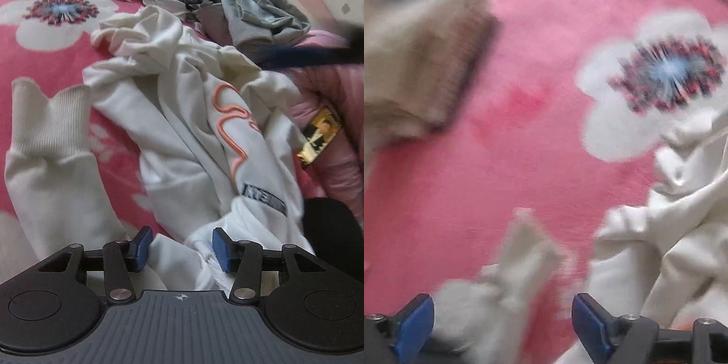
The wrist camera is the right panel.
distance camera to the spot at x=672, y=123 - 31 cm
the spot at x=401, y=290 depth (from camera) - 35 cm
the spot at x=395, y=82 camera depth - 42 cm
